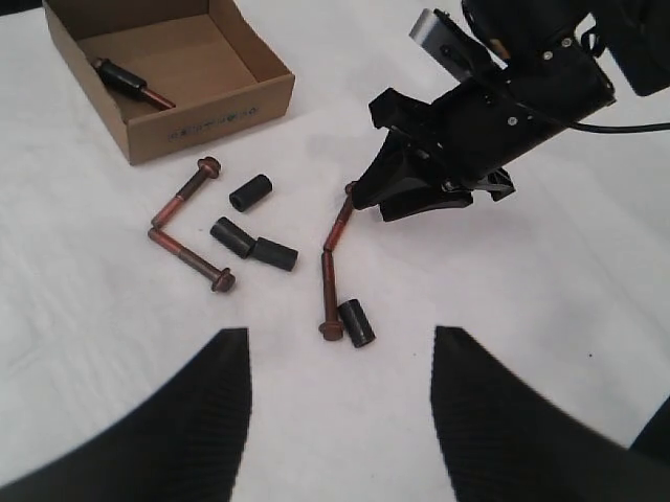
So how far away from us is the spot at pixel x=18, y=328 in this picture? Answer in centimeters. around 34.4 centimeters
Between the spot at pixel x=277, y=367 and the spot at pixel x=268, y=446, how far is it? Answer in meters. around 0.053 meters
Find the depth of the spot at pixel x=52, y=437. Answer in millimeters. around 320 millimeters
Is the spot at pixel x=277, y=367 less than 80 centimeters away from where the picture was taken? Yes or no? yes
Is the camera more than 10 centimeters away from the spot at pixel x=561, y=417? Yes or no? no
